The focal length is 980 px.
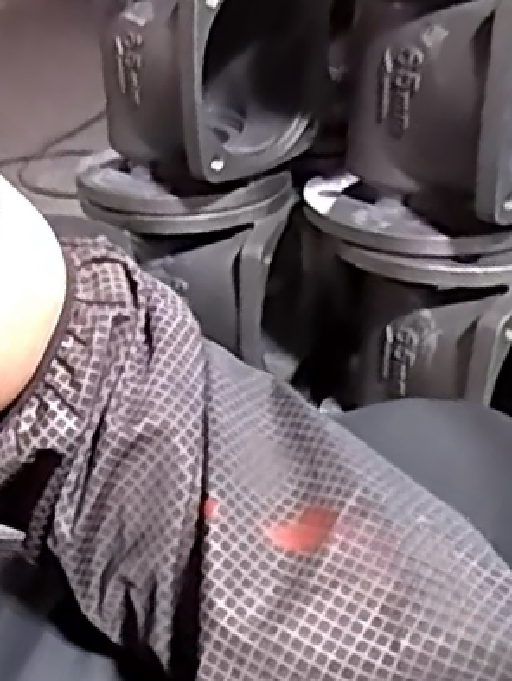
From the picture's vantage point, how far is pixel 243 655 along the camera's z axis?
0.833 feet

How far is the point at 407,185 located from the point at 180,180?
0.174 meters

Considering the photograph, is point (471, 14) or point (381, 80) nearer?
point (471, 14)

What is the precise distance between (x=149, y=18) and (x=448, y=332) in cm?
31.2

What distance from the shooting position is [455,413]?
38.6 centimetres

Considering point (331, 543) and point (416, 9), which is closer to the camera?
point (331, 543)

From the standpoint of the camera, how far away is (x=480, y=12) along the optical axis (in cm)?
59.9

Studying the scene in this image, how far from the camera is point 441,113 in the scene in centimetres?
62.9

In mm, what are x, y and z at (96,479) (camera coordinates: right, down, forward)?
(-48, 41, 288)

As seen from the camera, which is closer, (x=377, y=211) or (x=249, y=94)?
(x=377, y=211)

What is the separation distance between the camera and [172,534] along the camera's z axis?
282 millimetres

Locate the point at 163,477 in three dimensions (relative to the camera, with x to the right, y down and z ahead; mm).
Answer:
(-27, 40, 285)

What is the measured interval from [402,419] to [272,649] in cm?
15.0

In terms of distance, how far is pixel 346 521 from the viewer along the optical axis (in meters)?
0.272

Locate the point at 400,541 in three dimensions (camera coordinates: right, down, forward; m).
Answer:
(0.038, 0.054, 0.265)

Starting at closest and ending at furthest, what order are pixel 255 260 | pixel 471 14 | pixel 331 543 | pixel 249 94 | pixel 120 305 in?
pixel 331 543, pixel 120 305, pixel 471 14, pixel 255 260, pixel 249 94

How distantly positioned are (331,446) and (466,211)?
431 millimetres

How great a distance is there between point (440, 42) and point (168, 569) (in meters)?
0.456

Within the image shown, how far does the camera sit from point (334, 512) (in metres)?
0.276

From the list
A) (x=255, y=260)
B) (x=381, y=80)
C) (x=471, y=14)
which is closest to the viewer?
(x=471, y=14)

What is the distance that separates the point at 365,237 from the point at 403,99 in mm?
99

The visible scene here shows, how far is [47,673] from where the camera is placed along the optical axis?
32.3cm

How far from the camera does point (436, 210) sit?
0.701 metres
